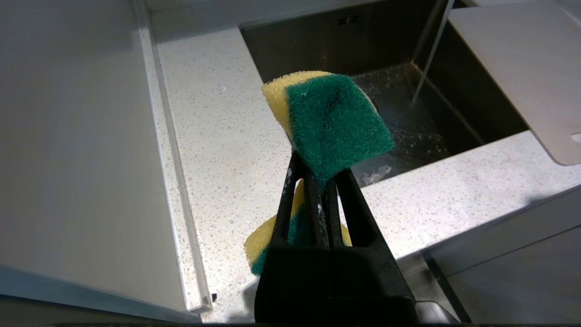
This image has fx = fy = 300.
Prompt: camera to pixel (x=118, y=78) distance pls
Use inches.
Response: 11.8 in or so.

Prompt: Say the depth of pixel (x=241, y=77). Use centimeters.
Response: I'd estimate 51.0 cm.

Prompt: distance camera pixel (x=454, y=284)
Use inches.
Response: I'd say 40.1 in.

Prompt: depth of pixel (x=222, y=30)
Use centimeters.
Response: About 56.8 cm from the camera.

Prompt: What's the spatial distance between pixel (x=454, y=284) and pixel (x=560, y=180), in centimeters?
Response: 73.5 cm or so.

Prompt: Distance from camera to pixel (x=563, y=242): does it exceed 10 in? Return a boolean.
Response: true

